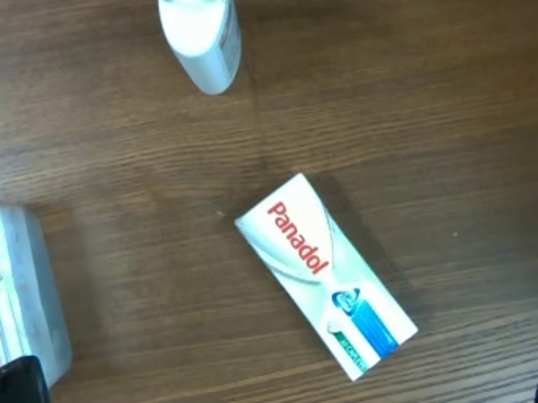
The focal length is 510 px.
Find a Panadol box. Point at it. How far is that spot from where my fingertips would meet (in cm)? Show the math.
Where the fingertips would meet: pixel (304, 384), depth ~ 9.5 cm
Panadol box: pixel (326, 276), depth ~ 30.1 cm
Ahead = object depth - fingertip depth = 30.1 - 9.5 = 20.6 cm
Right of the fingertips ~ 1.3 cm
Down from the fingertips ~ 1.2 cm
Total distance = sqrt(ahead**2 + right**2 + down**2) = sqrt(20.6**2 + 1.3**2 + 1.2**2) = 20.7 cm
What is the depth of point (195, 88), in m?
0.33
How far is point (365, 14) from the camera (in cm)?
33.8
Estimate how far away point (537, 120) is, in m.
0.34
